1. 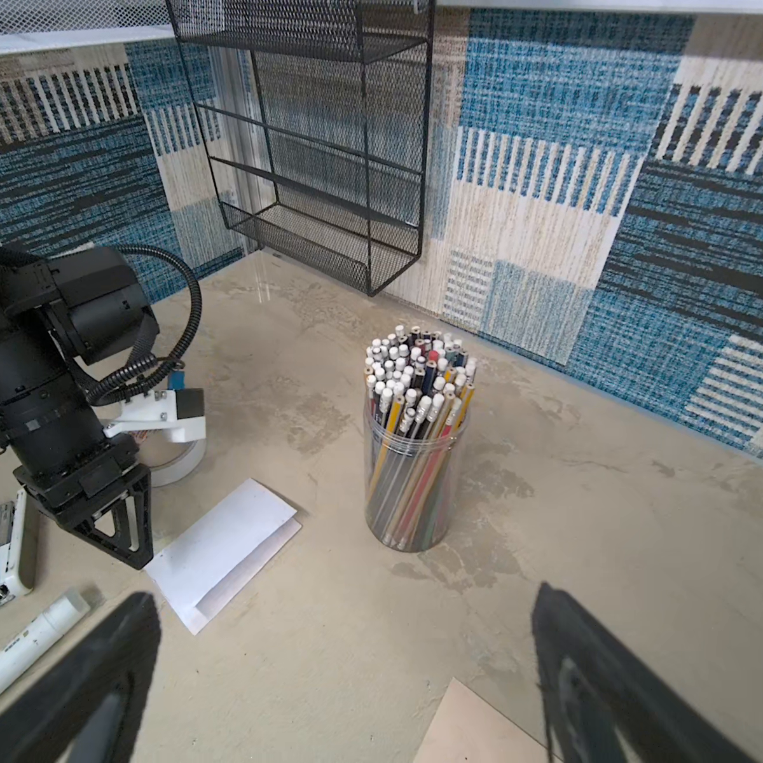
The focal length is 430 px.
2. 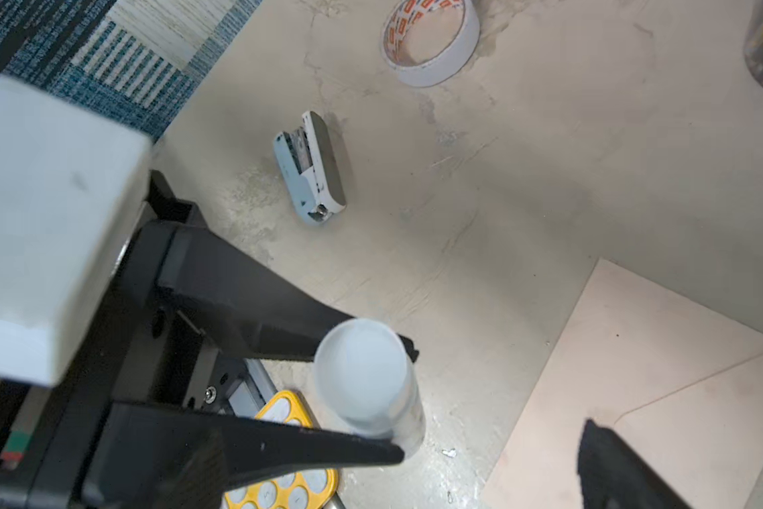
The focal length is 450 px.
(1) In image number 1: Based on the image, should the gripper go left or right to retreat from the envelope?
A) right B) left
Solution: A
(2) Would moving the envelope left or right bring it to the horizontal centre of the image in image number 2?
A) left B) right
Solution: A
